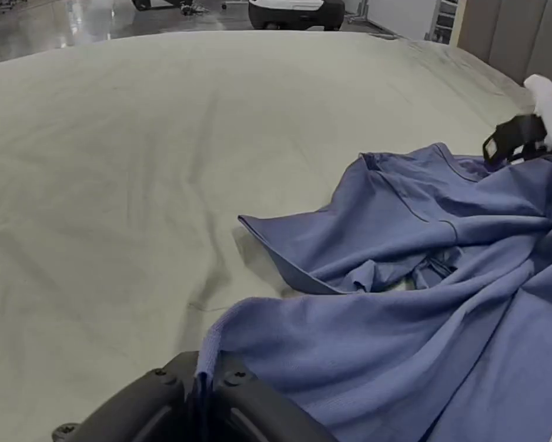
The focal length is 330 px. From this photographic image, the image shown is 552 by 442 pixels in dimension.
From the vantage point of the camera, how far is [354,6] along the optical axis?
3.10 metres

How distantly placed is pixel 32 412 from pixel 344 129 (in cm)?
47.2

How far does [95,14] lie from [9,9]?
332.7 cm

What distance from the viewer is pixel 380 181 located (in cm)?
35.5

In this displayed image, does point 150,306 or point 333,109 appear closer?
point 150,306

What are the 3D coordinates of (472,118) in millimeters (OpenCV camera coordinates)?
(392, -191, 571)

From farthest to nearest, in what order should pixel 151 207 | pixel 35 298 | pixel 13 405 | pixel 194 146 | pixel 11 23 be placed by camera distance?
pixel 11 23 → pixel 194 146 → pixel 151 207 → pixel 35 298 → pixel 13 405

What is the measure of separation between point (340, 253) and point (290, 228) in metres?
0.05

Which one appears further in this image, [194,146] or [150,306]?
[194,146]

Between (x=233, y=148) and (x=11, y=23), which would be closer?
(x=233, y=148)

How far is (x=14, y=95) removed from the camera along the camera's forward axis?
470mm

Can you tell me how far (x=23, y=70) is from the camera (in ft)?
1.84

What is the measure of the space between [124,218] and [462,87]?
2.599 ft

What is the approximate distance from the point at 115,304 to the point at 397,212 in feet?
0.89

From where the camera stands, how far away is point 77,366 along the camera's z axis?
188 mm

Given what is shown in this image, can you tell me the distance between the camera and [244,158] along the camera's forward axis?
0.38m

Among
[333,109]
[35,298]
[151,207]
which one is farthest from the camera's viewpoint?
[333,109]

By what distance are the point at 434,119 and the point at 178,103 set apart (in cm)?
42.9

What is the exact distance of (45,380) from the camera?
175 millimetres

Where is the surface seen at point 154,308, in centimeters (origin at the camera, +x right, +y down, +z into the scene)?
(-8.9, 6.7, 23.3)

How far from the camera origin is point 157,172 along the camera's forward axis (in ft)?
1.13

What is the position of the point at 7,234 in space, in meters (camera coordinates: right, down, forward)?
(-0.259, 0.015, 0.252)

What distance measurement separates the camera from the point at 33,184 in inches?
12.04
